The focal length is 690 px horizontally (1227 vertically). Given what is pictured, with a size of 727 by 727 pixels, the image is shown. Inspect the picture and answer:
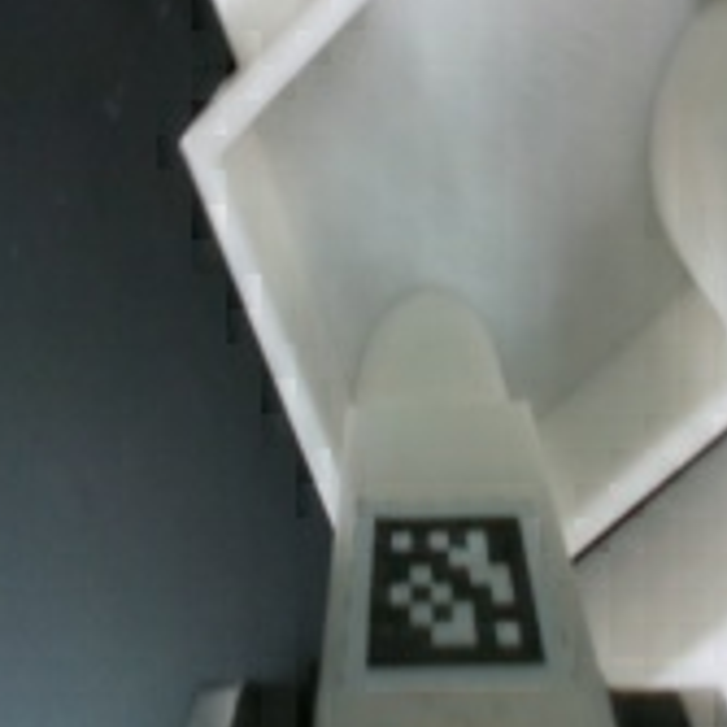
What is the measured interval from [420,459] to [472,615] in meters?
0.020

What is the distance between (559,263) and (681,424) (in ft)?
0.103

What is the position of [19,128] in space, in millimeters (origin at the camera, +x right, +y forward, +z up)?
(-67, 140, 26)

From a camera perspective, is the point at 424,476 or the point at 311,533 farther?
the point at 311,533

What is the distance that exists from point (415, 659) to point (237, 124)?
0.201 feet

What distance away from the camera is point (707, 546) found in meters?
0.138

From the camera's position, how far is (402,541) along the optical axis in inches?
3.22

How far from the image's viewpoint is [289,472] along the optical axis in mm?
154

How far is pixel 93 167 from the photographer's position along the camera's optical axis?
0.463 ft

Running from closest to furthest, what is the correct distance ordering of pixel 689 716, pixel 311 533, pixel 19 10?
pixel 689 716 → pixel 19 10 → pixel 311 533

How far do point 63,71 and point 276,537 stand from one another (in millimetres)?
69

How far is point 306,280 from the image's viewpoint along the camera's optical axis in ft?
0.464

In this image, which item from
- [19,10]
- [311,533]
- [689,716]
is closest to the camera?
[689,716]

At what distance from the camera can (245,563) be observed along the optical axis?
15.9cm

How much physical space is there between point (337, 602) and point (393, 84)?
7.3 centimetres

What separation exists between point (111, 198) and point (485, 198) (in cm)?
7.5

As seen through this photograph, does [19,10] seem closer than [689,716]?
No

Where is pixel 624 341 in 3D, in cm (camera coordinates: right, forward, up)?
(5.5, 14.2, 0.3)

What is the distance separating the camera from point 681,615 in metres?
0.134

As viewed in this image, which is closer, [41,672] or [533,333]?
[533,333]

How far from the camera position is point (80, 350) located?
0.150 meters

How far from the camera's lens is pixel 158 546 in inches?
6.27

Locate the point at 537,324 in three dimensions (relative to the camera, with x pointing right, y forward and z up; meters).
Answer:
(0.037, 0.143, 0.005)
